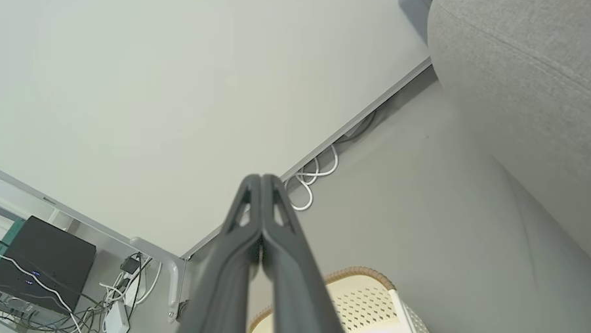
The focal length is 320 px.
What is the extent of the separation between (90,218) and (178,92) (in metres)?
0.486

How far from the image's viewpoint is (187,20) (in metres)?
0.616

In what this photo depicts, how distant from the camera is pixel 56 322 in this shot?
1617 millimetres

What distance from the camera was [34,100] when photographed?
2.119ft

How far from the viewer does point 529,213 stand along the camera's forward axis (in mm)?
517

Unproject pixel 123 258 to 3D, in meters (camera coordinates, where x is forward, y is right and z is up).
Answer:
(1.660, -0.942, -0.505)

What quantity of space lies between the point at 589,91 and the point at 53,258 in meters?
2.333

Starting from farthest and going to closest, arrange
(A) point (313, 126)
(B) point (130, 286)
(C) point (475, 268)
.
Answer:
(B) point (130, 286) → (A) point (313, 126) → (C) point (475, 268)

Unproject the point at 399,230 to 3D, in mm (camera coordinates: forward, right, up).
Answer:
(647, 202, -126)

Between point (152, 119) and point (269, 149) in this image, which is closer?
point (152, 119)

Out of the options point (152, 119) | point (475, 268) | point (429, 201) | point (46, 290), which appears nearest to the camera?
point (475, 268)

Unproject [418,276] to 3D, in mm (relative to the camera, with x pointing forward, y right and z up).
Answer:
(572, 211, -191)

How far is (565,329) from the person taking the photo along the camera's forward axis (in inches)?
16.21

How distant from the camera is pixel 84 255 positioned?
6.535 ft

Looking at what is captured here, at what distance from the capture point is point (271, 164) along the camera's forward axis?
2.819ft

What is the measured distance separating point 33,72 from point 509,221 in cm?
93.8

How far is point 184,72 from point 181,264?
25.06 inches

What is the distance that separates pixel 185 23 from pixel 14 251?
1.756m

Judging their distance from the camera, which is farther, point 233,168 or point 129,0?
point 233,168

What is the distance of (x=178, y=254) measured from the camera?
1.011 meters

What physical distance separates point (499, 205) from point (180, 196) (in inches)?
28.83

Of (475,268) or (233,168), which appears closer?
(475,268)

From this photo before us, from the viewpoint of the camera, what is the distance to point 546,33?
0.246 m
